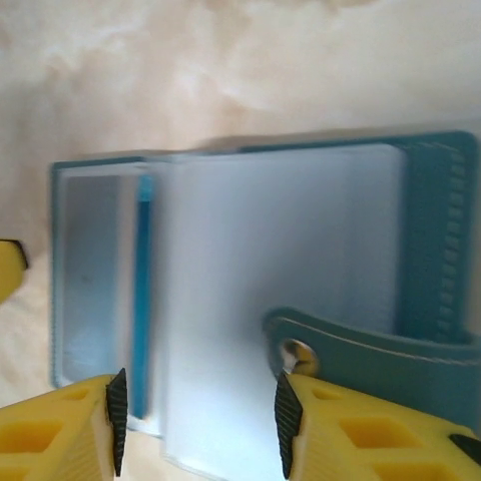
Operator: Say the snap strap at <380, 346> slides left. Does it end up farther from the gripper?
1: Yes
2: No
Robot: 2
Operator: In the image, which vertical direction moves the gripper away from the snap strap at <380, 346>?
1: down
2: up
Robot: 1
